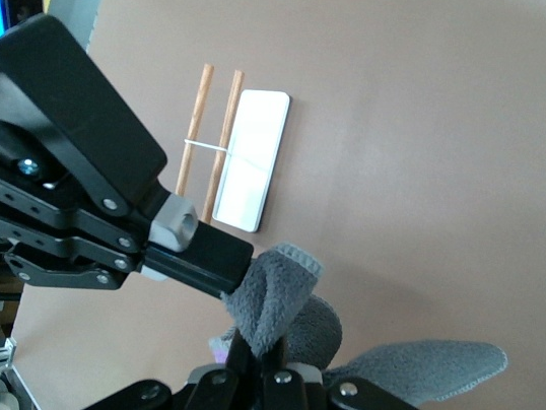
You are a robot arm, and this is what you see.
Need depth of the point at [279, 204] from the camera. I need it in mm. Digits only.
642
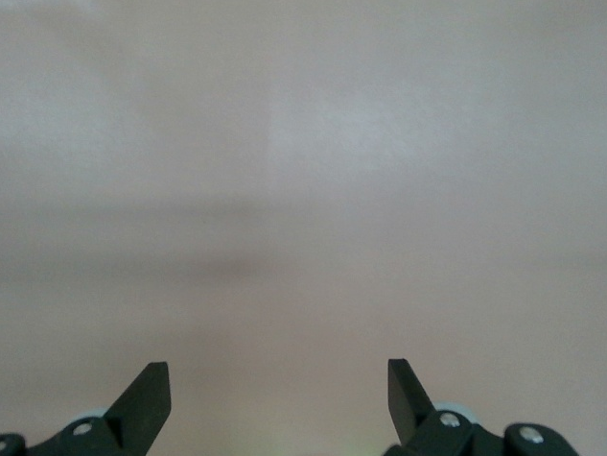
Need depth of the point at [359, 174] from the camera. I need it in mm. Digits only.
624
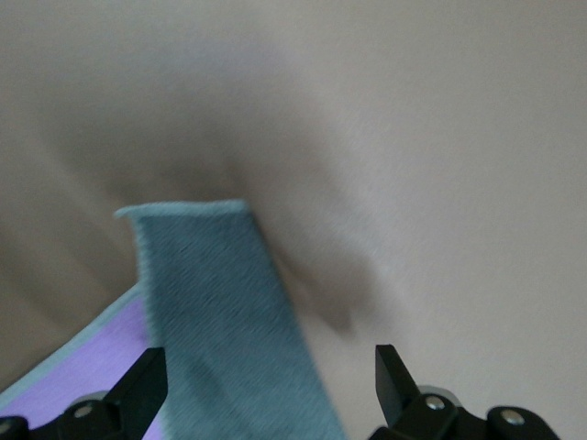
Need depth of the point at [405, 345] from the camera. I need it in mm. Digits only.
170
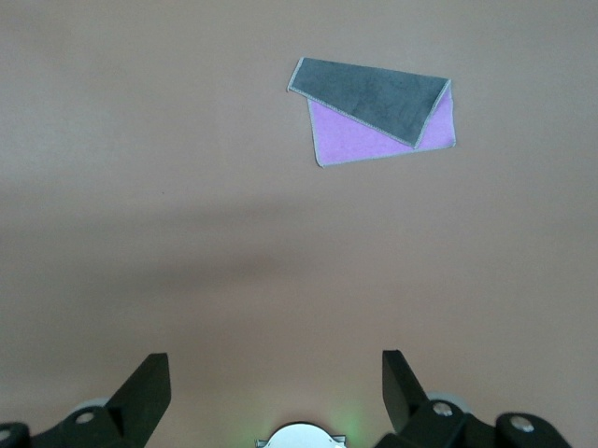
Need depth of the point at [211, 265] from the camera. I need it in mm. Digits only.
659
